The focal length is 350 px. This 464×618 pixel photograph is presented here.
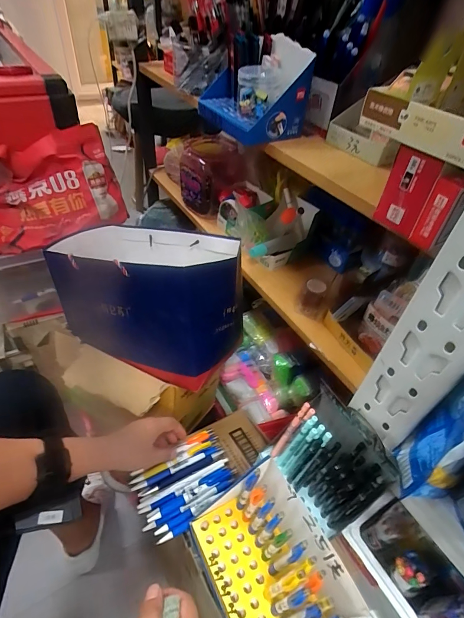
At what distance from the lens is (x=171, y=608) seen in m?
0.34

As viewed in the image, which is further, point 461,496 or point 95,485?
point 95,485

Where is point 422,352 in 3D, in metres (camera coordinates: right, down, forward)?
(0.187, 0.043, 0.341)

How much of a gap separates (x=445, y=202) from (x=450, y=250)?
0.218ft

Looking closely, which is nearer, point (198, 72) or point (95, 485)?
point (198, 72)

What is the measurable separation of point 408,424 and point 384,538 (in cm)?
28.9

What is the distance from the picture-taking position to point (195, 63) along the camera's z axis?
639 mm

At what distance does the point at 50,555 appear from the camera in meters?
0.72

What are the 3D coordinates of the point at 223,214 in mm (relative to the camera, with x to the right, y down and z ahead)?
(-20, -219, 806)

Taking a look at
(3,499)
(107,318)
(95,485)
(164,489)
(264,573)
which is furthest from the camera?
(95,485)

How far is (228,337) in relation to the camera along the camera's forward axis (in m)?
0.57

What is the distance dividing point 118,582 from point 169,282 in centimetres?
68.0

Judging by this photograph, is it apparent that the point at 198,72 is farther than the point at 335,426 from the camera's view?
Yes

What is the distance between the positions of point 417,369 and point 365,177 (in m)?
0.27

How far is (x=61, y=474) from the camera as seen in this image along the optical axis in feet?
1.32

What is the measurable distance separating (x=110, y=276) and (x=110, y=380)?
17.8 cm

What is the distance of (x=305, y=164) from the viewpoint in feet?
1.56

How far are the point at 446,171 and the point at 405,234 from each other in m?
0.07

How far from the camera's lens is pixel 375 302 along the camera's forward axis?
561mm

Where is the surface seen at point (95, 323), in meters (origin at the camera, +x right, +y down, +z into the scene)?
(-0.229, 0.024, 0.586)

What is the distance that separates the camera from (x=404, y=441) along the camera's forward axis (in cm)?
41.2

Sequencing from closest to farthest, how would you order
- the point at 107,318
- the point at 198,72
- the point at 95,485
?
the point at 107,318 → the point at 198,72 → the point at 95,485

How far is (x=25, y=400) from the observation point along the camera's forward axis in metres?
0.56
